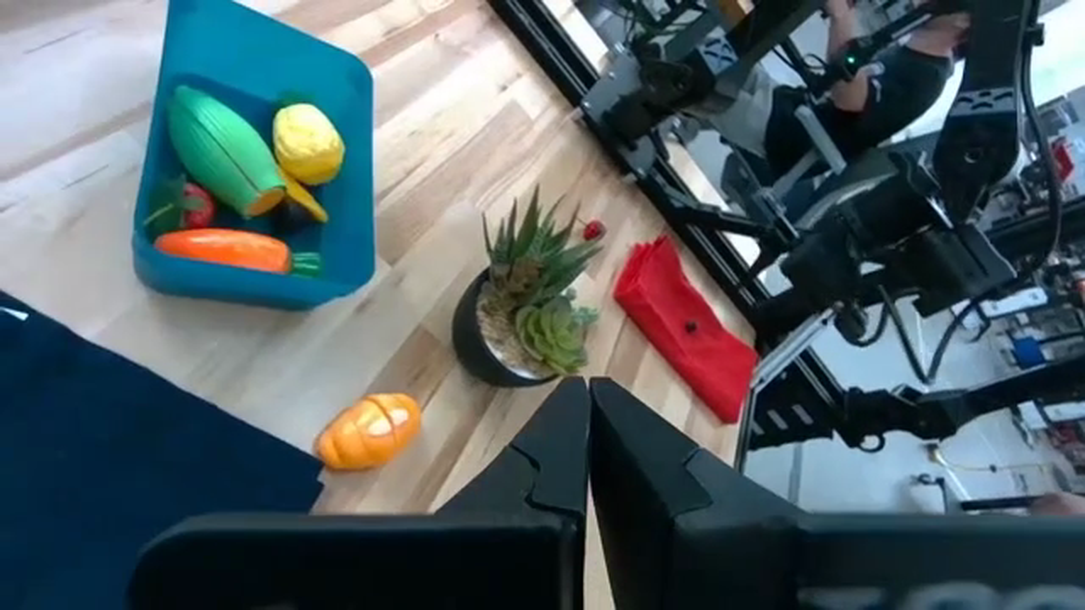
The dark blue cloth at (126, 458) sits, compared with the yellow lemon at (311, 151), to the left in the photo.
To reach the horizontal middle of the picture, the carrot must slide right.
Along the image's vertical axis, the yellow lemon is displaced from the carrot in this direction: up.
